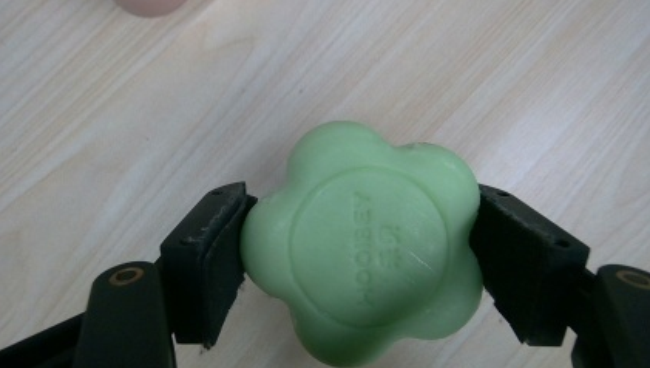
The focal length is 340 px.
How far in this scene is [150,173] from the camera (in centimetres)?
14.6

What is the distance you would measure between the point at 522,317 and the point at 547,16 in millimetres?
140

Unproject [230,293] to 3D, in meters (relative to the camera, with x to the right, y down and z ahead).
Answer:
(-0.023, 0.026, 0.081)

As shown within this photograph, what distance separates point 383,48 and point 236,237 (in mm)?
108

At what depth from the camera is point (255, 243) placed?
80 mm

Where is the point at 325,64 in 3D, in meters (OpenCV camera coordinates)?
(0.000, -0.053, 0.148)

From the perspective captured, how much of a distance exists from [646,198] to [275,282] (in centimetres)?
16.3

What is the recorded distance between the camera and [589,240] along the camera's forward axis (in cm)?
14.1

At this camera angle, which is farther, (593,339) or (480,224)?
(480,224)

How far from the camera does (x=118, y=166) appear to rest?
147 millimetres

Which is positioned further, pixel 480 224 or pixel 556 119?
pixel 556 119

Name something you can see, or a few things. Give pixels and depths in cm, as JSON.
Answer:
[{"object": "green soap", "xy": [362, 241], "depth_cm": 7.7}]

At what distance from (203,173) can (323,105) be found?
2.37 inches

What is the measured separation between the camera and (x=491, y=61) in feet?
0.482

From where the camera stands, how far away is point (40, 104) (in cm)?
14.9

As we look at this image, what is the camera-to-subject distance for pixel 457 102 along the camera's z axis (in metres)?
0.146

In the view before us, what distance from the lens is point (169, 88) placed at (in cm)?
14.9

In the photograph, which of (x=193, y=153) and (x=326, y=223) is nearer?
(x=326, y=223)
